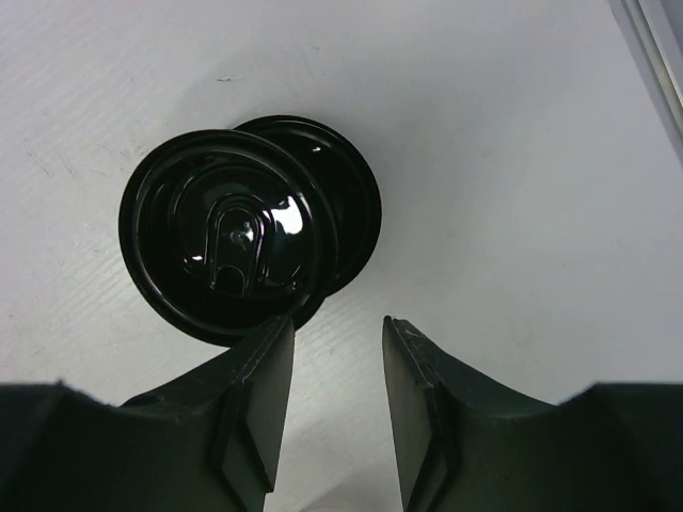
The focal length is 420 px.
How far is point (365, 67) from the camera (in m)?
0.208
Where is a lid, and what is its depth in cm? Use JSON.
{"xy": [228, 234], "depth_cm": 19.2}
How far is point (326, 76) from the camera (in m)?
0.207
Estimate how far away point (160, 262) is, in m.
0.185
